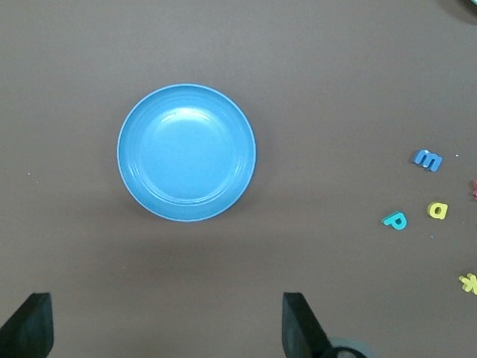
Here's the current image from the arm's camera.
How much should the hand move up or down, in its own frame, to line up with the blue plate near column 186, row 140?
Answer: 4.6 centimeters up
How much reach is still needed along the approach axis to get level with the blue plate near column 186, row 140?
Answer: 41.5 centimeters
